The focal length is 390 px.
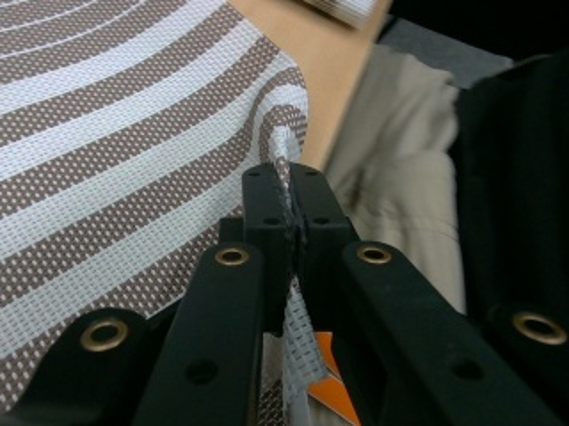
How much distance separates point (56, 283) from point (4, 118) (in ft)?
0.190

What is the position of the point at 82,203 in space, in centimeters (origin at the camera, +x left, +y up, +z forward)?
(6.2, 0.3, 11.3)

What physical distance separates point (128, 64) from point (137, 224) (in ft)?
0.228

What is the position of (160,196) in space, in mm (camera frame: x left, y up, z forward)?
(41, 6, 125)

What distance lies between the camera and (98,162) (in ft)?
0.399

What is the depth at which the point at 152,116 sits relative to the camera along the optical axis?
14.0 cm

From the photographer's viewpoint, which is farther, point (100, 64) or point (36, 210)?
point (100, 64)

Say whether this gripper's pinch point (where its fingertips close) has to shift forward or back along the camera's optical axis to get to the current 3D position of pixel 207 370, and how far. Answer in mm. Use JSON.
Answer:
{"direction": "back", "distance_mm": 54}

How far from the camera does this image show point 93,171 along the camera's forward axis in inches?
4.71

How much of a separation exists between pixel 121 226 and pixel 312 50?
0.393 ft

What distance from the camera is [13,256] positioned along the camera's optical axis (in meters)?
0.098

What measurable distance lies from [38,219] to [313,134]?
0.334 feet

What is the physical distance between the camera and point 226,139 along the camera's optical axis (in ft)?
0.481

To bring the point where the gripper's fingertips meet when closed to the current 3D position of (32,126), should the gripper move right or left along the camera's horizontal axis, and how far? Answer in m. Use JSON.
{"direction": "left", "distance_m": 0.078}

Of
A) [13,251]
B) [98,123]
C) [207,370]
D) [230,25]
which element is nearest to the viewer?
[207,370]

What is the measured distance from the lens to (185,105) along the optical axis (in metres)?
0.147

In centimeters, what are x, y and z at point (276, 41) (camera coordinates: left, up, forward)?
(0.4, 7.8, 17.5)

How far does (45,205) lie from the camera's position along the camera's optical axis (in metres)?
0.108

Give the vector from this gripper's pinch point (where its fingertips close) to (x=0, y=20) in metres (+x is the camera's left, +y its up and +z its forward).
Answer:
(0.102, 0.067, 0.027)

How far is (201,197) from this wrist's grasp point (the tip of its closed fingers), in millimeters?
35

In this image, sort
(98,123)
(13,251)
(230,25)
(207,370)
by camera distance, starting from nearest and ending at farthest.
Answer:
(207,370)
(13,251)
(98,123)
(230,25)

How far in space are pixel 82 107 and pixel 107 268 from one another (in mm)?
61

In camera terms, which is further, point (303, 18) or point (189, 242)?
point (303, 18)

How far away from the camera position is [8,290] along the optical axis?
95mm

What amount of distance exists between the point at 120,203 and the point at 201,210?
2.6 cm

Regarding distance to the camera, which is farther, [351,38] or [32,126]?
[351,38]

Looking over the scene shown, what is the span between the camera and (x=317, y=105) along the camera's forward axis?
16.4 cm
